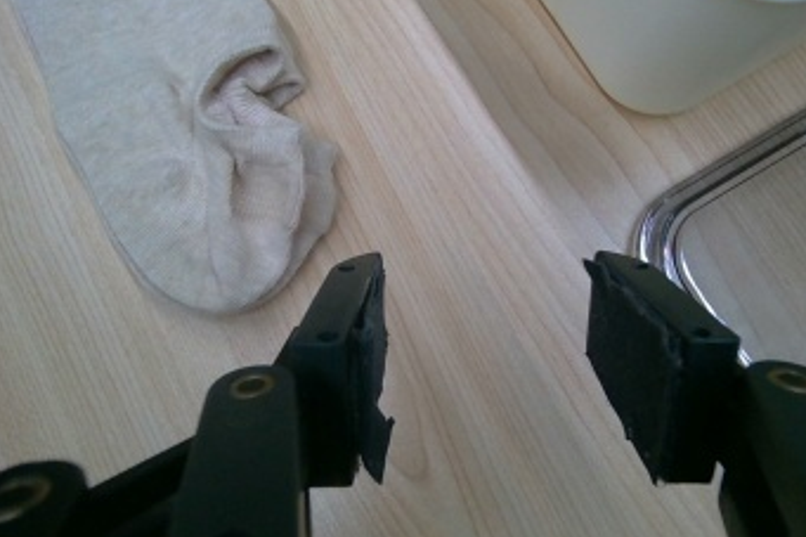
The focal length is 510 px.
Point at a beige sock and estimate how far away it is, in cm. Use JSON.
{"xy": [164, 50], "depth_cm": 19.3}
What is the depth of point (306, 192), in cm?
18.3
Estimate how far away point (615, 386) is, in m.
0.091
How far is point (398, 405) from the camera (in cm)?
17.1
